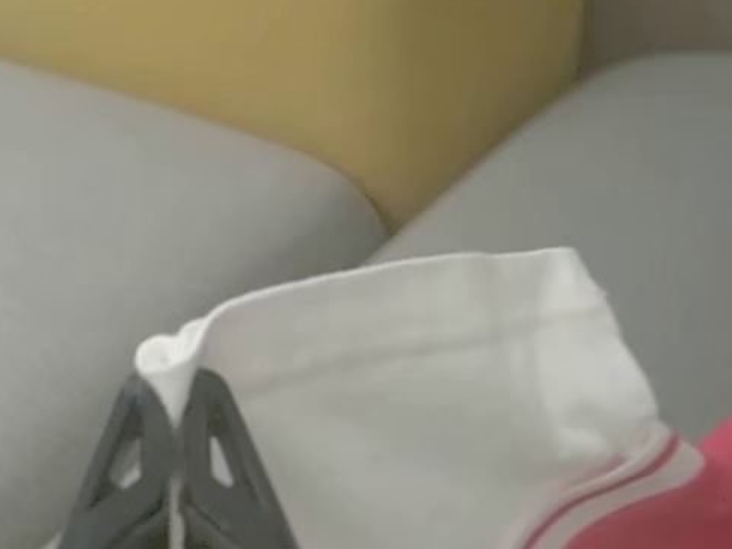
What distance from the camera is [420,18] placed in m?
0.703

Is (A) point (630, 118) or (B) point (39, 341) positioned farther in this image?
(A) point (630, 118)

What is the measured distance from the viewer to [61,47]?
1.124 m

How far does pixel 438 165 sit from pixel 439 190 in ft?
0.100

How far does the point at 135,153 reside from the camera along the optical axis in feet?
2.662

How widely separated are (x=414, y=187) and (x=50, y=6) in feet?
2.222

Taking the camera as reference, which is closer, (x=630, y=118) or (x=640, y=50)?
(x=630, y=118)

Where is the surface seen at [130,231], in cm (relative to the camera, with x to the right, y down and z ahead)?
(-22.4, -4.4, 69.0)

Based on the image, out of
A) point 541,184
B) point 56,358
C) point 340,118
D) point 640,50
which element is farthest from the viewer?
point 640,50

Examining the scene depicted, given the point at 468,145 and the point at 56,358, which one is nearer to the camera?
the point at 56,358

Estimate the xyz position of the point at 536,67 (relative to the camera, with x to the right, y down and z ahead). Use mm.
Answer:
(171, -217, 855)

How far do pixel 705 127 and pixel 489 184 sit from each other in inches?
6.74

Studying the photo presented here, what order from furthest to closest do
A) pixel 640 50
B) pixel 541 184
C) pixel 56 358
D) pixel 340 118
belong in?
1. pixel 640 50
2. pixel 340 118
3. pixel 541 184
4. pixel 56 358

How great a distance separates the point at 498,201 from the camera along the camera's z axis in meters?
0.643

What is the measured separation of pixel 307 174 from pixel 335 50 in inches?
4.76

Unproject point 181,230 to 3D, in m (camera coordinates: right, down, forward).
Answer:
(-0.172, -0.044, 0.688)

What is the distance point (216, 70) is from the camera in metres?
0.881

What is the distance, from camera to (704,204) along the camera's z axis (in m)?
0.596

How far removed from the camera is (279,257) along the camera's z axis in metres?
0.689

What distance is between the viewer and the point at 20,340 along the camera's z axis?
1.931ft

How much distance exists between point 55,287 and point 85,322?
0.060 metres

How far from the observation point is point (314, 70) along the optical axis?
0.778m

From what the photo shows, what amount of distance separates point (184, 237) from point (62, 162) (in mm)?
237
